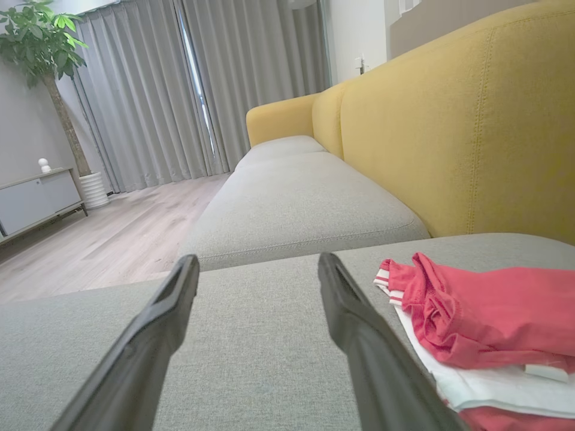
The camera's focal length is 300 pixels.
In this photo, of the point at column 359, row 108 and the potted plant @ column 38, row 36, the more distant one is the potted plant @ column 38, row 36.
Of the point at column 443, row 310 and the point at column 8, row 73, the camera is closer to the point at column 443, row 310.
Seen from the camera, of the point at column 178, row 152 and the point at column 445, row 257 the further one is the point at column 178, row 152.
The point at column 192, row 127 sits 3.53 metres from the camera.
